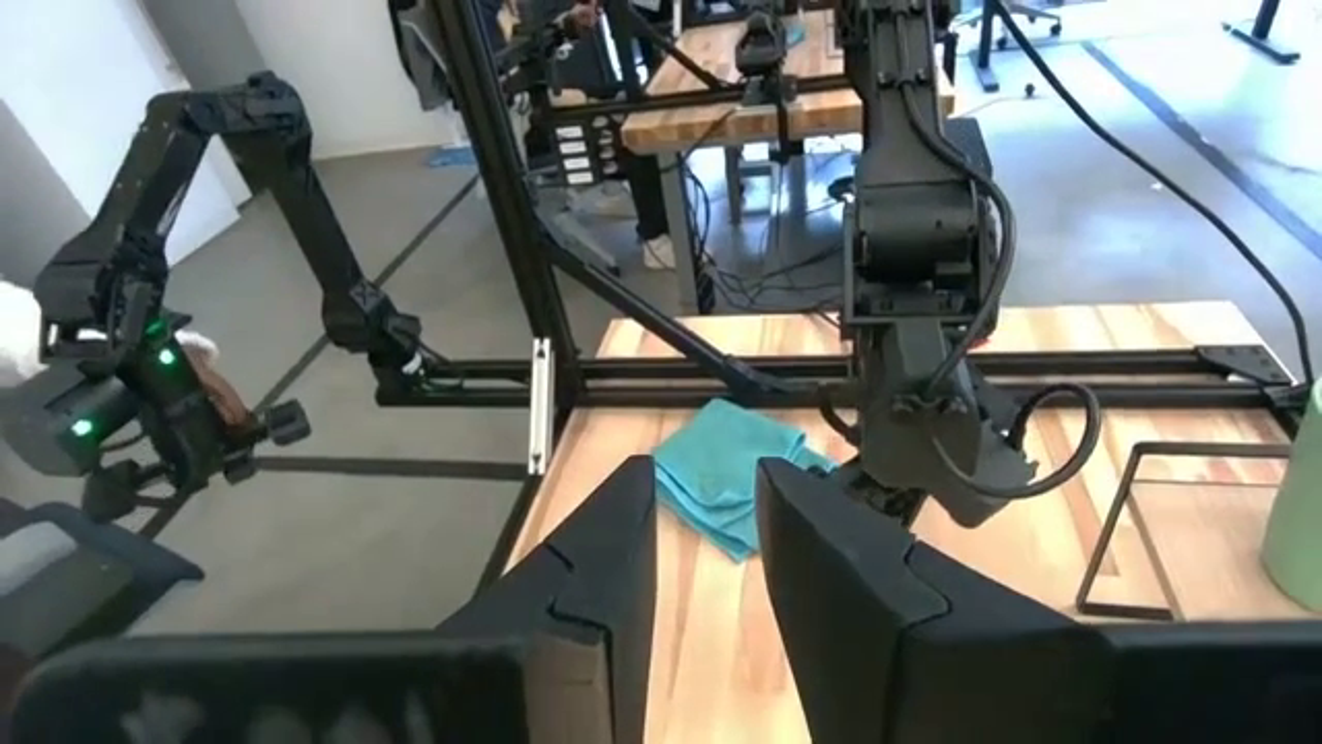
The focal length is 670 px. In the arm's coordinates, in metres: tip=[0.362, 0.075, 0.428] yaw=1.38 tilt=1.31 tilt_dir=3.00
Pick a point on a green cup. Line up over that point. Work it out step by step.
Green cup: pixel (1292, 546)
Spot straight below the gripper: below the picture
Offset right in the picture ≈ 0.287 m
Offset up in the picture ≈ 0.157 m
Picture right, in the arm's axes = (cos(yaw), sin(yaw)) = (cos(1.38), sin(1.38)) = (0.190, 0.982)
Picture up, in the arm's axes = (-sin(yaw), cos(yaw)) = (-0.982, 0.190)
Move = offset right × picture right + offset up × picture up = 0.287 × (0.190, 0.982) + 0.157 × (-0.982, 0.190) = (-0.100, 0.312) m
New position = tip + move = (0.362, 0.075) + (-0.100, 0.312) = (0.262, 0.387) m
Length of the move = √((-0.100)² + 0.312²) = 0.328 m
Lined up already (within 0.02 m)? 0.328 ≥ 0.02, so no
